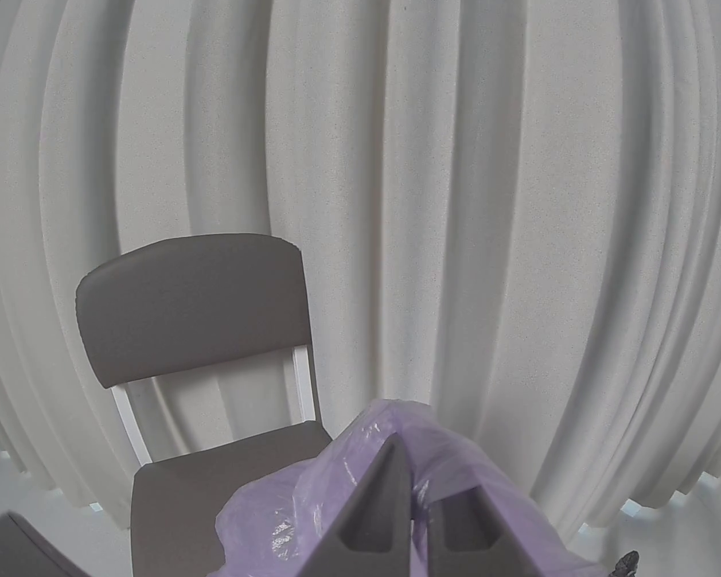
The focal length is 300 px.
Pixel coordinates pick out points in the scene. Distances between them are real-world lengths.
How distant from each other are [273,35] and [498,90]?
39.9 cm

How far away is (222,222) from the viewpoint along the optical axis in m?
0.491

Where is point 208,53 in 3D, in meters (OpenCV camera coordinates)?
(-0.261, -0.370, 0.380)

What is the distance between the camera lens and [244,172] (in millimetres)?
487

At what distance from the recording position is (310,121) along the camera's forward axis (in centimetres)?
38.4

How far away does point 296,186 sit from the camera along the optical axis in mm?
453

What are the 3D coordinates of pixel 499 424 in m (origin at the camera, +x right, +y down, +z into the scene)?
(0.242, 0.248, 0.469)

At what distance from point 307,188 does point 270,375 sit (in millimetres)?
391

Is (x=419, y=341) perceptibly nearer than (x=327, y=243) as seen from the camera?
Yes

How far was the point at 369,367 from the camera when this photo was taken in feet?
1.601

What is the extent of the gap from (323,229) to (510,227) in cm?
27.3

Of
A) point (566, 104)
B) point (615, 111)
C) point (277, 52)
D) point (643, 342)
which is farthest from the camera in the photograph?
point (277, 52)

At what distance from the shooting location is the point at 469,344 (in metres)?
0.401

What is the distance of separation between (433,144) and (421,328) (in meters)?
0.216

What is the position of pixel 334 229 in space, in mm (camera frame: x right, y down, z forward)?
(-38, -83, 419)

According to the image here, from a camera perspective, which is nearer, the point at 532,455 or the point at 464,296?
the point at 464,296

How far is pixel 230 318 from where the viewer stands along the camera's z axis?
486 millimetres

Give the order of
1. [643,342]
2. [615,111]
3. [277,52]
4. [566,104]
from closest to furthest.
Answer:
1. [615,111]
2. [566,104]
3. [643,342]
4. [277,52]

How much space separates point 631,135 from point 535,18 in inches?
8.80

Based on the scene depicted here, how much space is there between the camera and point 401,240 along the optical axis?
392mm

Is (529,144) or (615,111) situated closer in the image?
(615,111)

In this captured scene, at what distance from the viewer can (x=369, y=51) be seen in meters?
0.345

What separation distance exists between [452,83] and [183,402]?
72.3cm
